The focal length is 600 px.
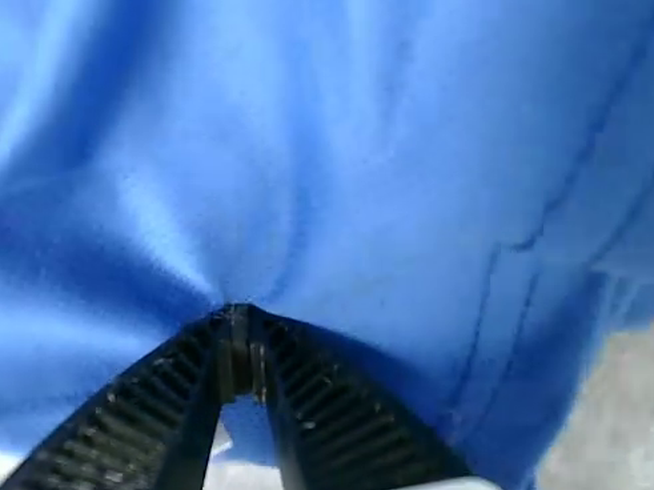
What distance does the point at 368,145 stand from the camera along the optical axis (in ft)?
0.34

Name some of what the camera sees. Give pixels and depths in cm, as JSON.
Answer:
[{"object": "blue shirt", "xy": [303, 113], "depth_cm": 10.3}]

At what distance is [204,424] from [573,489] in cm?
8.9

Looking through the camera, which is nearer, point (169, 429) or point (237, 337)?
point (169, 429)

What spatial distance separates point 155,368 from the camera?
0.11 metres

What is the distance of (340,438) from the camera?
9.2 cm

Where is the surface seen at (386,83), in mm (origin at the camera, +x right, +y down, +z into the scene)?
(10, -26, 98)

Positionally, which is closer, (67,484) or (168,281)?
(67,484)

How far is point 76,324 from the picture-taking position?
12.4 cm

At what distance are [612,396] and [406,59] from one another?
81mm

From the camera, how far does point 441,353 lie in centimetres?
12.3

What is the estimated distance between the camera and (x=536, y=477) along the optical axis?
138 mm

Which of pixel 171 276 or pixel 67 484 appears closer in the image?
pixel 67 484

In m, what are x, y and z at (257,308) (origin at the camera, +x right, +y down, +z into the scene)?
(-0.014, 0.013, 0.123)

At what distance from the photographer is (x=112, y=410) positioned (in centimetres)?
9.5

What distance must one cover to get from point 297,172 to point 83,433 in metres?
0.06

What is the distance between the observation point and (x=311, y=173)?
108 millimetres
